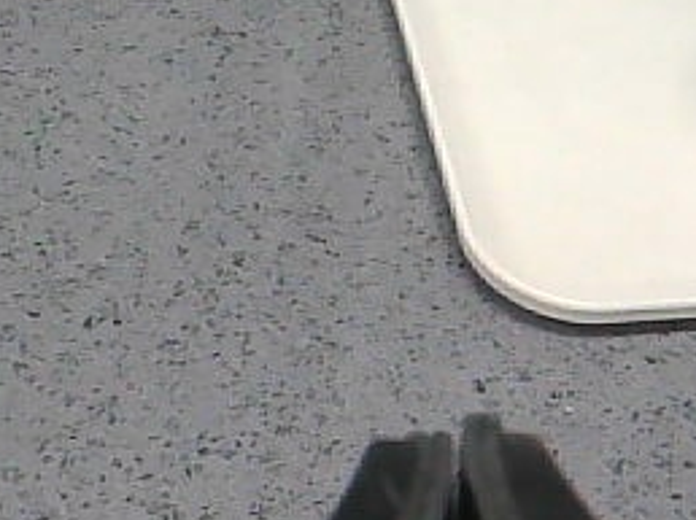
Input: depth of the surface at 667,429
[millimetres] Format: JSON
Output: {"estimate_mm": 339}
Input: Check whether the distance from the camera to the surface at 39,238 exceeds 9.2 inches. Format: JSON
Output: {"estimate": true}
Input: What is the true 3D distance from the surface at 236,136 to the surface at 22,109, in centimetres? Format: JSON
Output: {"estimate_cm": 6.2}
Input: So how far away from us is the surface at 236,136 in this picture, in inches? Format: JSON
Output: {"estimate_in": 15.7}
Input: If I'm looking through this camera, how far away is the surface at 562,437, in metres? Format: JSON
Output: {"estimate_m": 0.334}
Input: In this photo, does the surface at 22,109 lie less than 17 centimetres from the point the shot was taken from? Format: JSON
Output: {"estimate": false}
